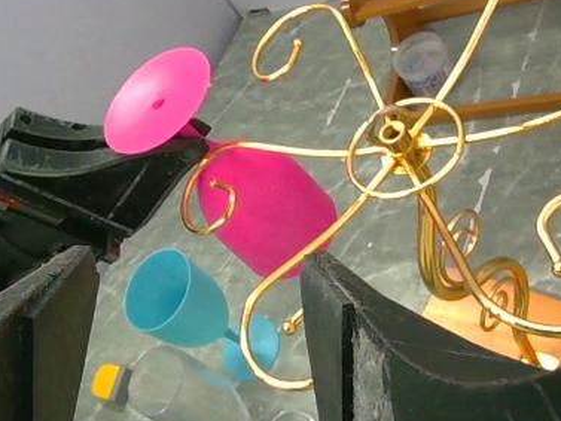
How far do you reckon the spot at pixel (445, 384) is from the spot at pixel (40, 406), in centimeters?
About 7.3cm apart.
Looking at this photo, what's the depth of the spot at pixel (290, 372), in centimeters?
62.2cm, roughly.
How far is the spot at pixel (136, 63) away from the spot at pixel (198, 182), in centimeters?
approx 59.3cm
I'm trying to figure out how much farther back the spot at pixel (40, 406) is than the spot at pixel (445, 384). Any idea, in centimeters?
About 3.8cm further away.
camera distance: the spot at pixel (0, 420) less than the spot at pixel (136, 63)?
yes
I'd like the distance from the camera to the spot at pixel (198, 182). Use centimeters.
Depth: 36.4cm.
